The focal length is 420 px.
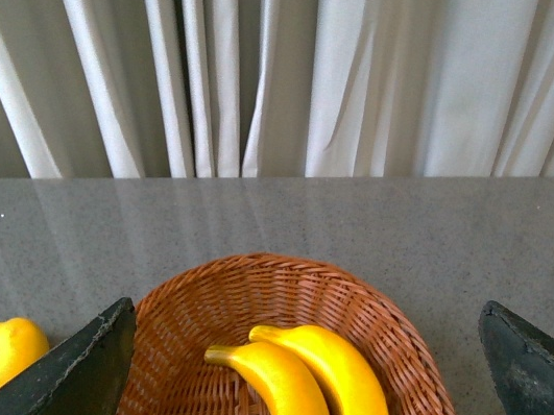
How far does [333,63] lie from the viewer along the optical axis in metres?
0.52

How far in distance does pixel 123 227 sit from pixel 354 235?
11.58 inches

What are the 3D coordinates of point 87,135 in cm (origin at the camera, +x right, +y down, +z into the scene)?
(-30.0, -11.5, 65.5)

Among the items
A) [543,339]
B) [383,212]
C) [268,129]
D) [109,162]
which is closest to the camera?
[543,339]

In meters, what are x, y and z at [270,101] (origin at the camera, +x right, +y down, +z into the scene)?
(-0.009, -0.147, 0.582)

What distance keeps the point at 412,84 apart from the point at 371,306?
14.23 inches

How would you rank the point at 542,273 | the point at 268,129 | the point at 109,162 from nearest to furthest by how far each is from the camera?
the point at 542,273 → the point at 268,129 → the point at 109,162

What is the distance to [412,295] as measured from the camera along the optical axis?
42.4 centimetres

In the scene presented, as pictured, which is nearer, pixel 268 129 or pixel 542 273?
pixel 542 273

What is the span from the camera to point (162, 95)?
57.8 centimetres

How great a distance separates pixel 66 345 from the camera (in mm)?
77

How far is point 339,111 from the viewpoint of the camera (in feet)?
1.83

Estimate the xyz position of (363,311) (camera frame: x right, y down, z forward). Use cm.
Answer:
(7.0, 8.4, 33.4)

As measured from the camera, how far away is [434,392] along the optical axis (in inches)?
10.28

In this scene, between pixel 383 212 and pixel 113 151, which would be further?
pixel 113 151

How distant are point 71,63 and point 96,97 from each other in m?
0.07

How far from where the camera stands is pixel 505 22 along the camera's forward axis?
1.624ft

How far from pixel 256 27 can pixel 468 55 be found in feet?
0.89

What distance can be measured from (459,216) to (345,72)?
0.24 metres

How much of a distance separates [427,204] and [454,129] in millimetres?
116

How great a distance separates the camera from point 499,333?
92 millimetres

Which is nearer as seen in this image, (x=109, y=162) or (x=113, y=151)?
(x=113, y=151)

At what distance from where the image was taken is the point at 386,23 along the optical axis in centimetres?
50.6
